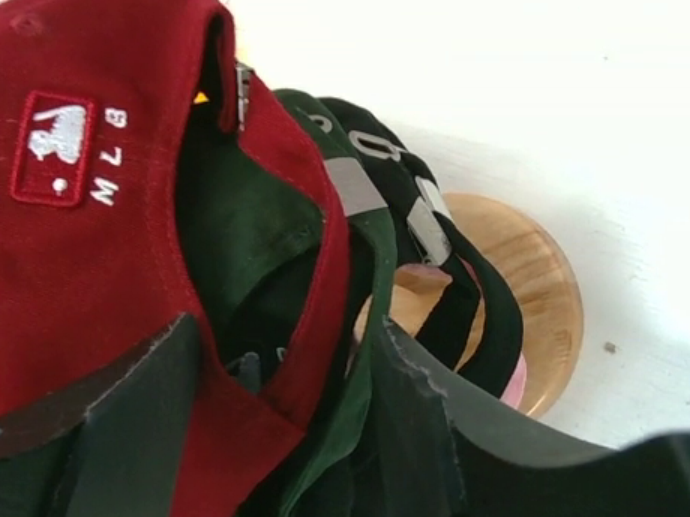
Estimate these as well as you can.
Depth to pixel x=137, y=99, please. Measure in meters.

0.146 m

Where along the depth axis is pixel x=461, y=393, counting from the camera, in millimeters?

96 mm

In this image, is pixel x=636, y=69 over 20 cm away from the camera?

Yes

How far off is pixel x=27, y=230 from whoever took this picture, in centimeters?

13.8 cm

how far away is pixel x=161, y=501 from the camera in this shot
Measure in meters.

0.109 m

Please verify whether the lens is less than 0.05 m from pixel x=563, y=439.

No

